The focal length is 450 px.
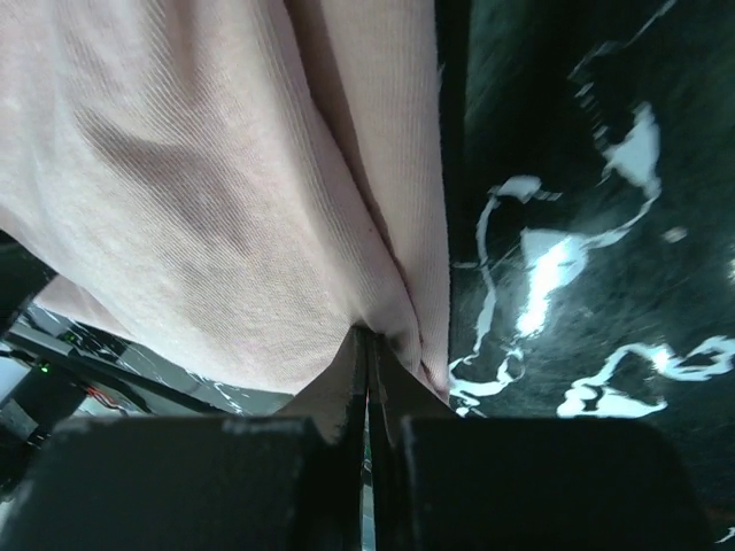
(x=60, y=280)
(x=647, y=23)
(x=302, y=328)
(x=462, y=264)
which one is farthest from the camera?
(x=60, y=280)

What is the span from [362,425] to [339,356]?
0.116 feet

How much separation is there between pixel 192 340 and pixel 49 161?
7.5cm

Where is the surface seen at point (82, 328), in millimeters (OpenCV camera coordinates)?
(-221, 37, 339)

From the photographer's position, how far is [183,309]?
6.13 inches

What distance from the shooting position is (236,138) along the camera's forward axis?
100mm

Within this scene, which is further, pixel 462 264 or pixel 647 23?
pixel 462 264

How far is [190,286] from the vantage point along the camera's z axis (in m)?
0.14

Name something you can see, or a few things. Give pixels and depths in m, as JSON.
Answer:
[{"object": "cloth", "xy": [230, 207], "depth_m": 0.117}]

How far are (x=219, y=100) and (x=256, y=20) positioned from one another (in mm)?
23

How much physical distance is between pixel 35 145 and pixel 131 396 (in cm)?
39.6

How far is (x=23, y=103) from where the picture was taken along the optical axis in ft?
0.40

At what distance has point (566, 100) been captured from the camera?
7.0cm

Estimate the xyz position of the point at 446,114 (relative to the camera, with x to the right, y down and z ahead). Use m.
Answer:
(0.013, -0.030, 0.081)

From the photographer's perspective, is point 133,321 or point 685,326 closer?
point 685,326

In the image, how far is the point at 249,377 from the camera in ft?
0.59

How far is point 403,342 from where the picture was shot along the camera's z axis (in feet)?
0.40

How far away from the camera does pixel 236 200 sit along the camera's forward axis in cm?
11.5
